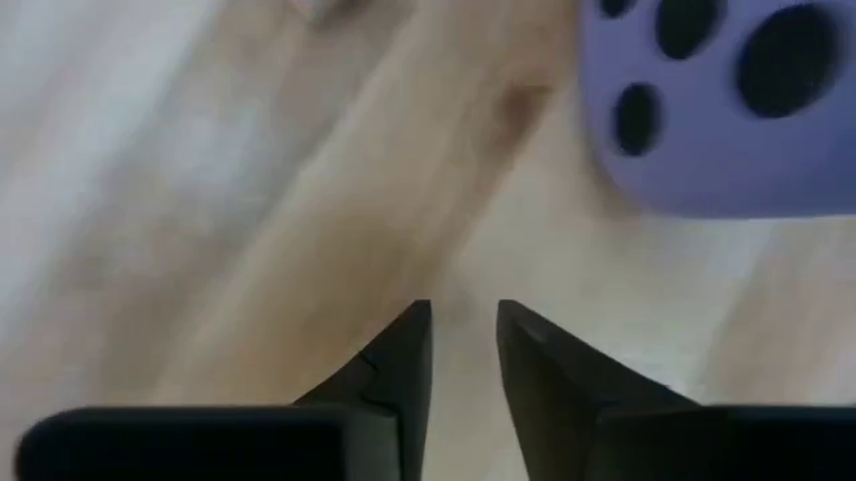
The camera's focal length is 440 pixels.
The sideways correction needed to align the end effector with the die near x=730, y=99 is 4.8 cm right.
